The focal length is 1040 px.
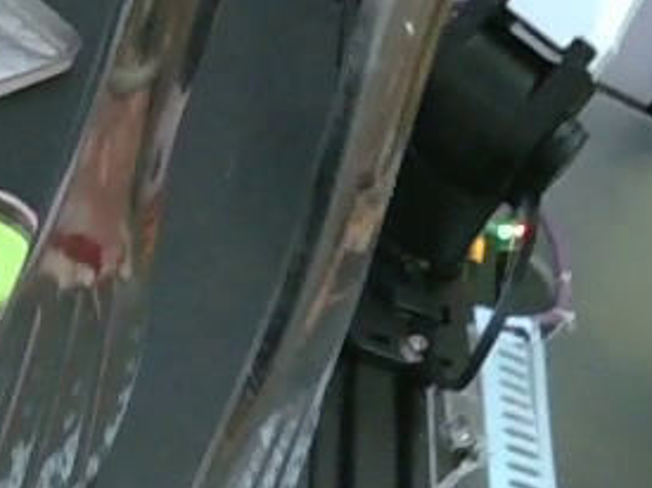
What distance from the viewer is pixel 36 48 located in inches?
22.54

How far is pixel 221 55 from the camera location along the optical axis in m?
0.651

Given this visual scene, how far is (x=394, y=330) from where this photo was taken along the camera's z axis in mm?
518

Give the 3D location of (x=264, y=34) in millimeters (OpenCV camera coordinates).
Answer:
(-41, -136, 693)

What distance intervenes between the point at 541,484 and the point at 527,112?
0.177 metres

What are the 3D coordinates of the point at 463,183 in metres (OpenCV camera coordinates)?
(0.066, -0.028, 0.511)

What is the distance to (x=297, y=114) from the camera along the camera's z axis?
64.2cm

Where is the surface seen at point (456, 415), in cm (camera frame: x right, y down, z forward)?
(6.3, 8.4, 50.2)

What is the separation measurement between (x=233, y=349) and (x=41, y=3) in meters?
0.245

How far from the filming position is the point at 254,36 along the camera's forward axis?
68.7 cm

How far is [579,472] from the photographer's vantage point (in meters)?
0.513

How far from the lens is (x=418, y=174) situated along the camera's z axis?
0.528 meters

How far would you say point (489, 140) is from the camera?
0.483m

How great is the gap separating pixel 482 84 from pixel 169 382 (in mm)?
194

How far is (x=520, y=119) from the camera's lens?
1.564ft
